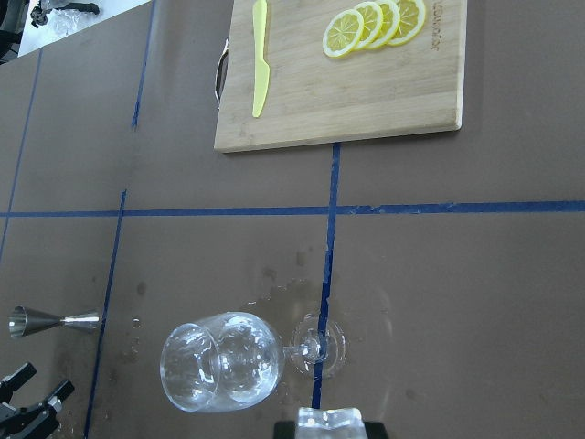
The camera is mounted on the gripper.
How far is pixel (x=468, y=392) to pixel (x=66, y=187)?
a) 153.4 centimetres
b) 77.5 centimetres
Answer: b) 77.5 centimetres
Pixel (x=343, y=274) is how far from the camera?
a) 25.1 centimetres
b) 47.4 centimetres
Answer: b) 47.4 centimetres
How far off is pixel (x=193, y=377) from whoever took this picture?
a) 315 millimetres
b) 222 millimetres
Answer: a) 315 millimetres
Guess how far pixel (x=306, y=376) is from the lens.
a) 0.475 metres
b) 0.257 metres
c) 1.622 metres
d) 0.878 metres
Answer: a) 0.475 metres
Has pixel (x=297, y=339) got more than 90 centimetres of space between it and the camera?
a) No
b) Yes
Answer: a) No
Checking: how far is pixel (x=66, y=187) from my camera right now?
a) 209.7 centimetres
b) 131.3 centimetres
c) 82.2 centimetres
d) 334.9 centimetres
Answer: c) 82.2 centimetres
